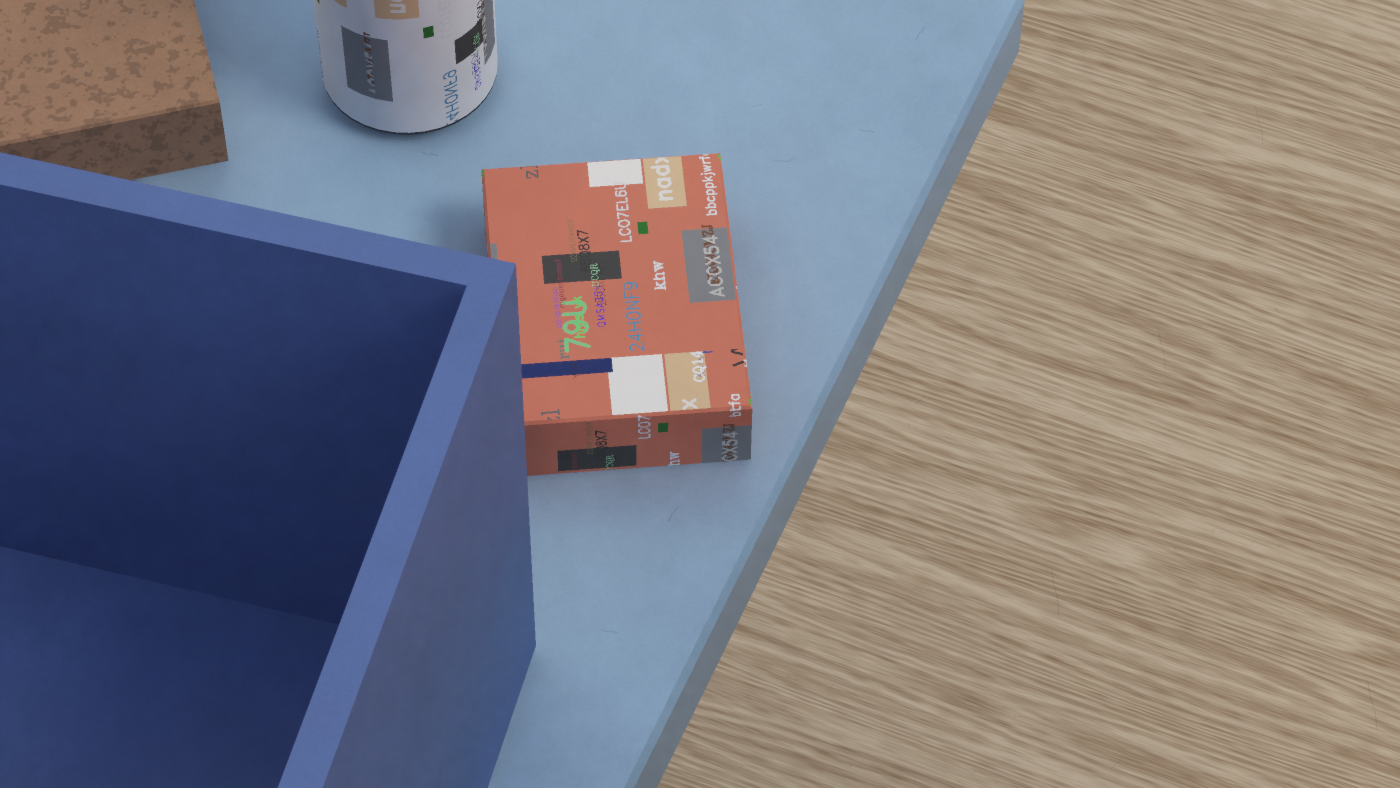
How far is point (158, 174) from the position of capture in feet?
3.66

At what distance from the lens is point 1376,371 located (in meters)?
2.01

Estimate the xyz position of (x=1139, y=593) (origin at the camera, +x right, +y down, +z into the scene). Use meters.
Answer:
(0.226, 0.102, 1.930)

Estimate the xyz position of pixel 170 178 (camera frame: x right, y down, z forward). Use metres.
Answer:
(-0.157, -0.064, 1.116)

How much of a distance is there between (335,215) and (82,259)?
0.20 meters

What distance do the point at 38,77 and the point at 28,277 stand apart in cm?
19.0

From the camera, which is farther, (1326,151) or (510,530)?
(1326,151)

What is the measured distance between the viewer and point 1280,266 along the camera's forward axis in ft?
6.74

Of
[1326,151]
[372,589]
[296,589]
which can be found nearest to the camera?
[372,589]

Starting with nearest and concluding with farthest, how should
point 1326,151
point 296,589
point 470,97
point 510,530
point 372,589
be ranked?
point 372,589 → point 510,530 → point 296,589 → point 470,97 → point 1326,151

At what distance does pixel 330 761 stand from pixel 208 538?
20.9 centimetres

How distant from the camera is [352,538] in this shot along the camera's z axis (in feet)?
3.23

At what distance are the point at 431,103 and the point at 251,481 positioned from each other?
179mm

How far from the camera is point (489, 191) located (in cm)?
108.0

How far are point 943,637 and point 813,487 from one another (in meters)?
0.11

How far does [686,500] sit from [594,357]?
1.87 inches

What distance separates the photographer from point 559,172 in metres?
1.08

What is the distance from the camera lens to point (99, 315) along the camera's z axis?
929mm

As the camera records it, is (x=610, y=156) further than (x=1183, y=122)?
No

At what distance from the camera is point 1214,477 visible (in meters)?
1.97

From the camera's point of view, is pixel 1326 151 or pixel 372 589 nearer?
pixel 372 589

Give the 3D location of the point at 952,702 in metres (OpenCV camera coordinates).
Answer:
(0.127, 0.155, 1.891)

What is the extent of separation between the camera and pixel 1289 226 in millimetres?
2070
